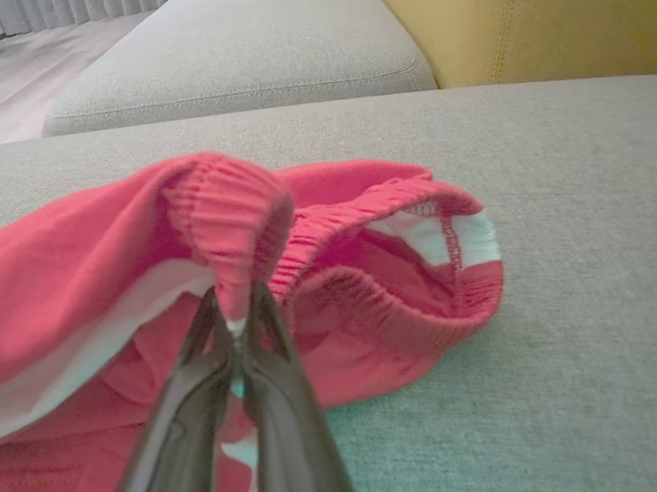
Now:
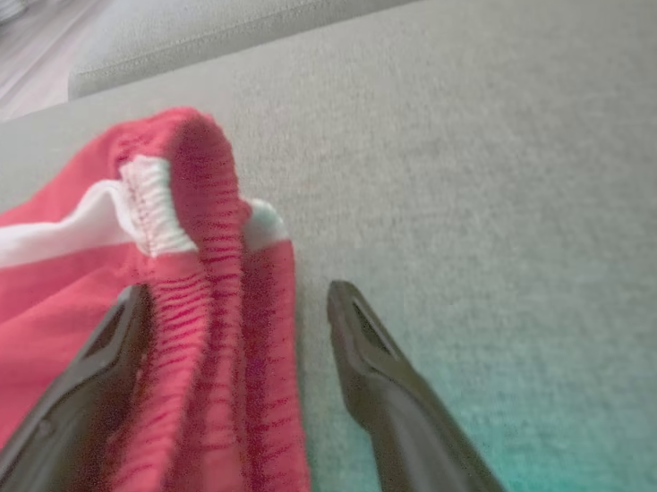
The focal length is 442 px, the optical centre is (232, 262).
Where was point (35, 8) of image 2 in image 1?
[10, 51]
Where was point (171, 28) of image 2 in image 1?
[138, 93]
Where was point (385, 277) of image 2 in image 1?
hidden
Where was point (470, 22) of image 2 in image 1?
[329, 121]
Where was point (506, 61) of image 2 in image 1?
[337, 146]
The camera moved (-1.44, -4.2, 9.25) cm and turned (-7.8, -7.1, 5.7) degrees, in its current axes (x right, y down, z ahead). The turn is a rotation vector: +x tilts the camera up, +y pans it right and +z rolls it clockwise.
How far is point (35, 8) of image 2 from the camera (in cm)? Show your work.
Match in image 1: (10, 51)
Lens distortion: small
Corrected for the turn = (10, 51) rotated by (7.8, 7.1, -5.7) degrees = (39, 8)
Disparity in x = 39 − 35 = 4 px, too small to triangulate
Estimated depth ≈ 299.5 cm
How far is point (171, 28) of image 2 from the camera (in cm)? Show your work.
Match in image 1: (138, 93)
Lens distortion: small
Corrected for the turn = (138, 93) rotated by (7.8, 7.1, -5.7) degrees = (170, 33)
Disparity in y = 33 − 28 = 5 px, too small to triangulate
Estimated depth ≈ 48.2 cm
